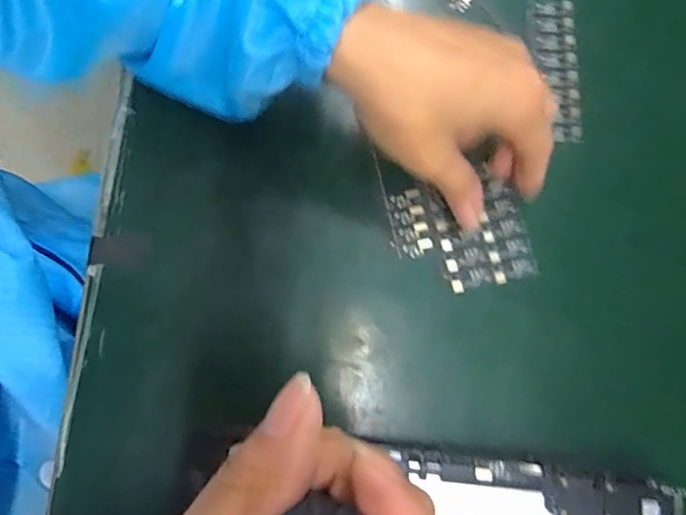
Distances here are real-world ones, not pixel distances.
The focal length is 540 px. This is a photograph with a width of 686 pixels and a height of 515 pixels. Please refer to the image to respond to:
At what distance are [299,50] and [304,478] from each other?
0.171m

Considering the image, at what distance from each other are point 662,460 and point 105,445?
0.311m

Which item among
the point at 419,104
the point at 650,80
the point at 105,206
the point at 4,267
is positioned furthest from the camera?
the point at 650,80

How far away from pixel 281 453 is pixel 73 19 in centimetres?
24.8

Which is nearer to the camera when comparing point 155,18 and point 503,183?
point 155,18

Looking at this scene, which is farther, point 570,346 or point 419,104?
point 570,346

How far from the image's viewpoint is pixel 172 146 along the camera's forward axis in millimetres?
323

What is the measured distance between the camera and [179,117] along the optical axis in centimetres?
32.6

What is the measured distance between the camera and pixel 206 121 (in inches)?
13.03

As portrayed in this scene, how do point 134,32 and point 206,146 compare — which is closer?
point 134,32

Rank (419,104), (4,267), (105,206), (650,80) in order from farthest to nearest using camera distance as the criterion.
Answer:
(650,80), (105,206), (4,267), (419,104)

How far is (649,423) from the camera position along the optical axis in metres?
0.319

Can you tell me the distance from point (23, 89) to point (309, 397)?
0.850 metres

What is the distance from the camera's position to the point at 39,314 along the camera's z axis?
301mm

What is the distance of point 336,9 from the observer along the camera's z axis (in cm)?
22.4

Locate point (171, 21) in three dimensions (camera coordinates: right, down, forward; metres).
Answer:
(-0.080, -0.110, 0.247)

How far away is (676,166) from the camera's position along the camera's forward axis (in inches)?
13.30

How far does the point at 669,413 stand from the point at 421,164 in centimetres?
20.9

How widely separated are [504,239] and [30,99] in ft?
2.540

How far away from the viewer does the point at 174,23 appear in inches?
9.70

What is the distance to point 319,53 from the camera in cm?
22.6

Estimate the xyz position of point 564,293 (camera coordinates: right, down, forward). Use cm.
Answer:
(12.9, 2.1, 32.4)

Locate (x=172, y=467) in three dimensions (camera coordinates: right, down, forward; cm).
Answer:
(-9.4, 11.6, 29.2)
